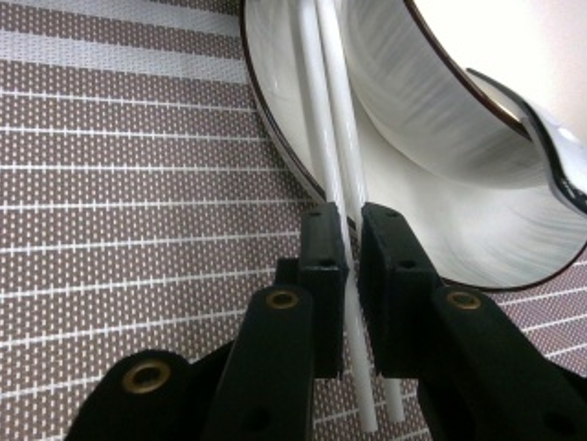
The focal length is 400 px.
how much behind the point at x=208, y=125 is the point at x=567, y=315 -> 3.7 cm
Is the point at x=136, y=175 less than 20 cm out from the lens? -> yes
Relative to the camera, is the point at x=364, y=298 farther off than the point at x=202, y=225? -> no
